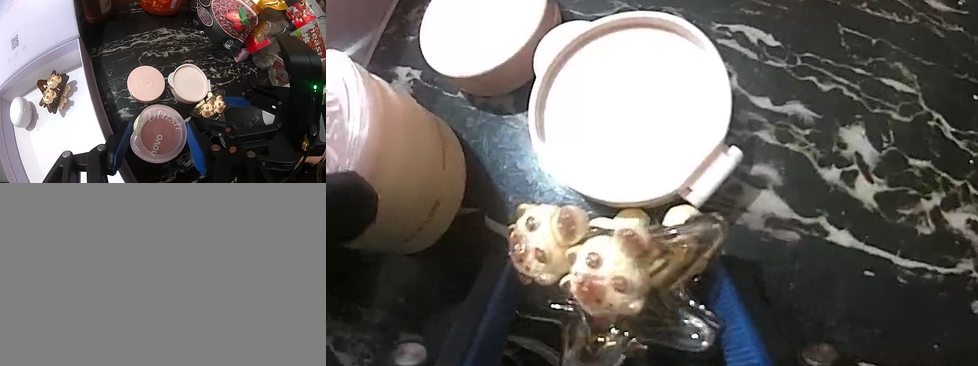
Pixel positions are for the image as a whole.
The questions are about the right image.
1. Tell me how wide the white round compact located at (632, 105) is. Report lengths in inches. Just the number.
2.3
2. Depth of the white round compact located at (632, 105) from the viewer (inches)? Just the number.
5.2
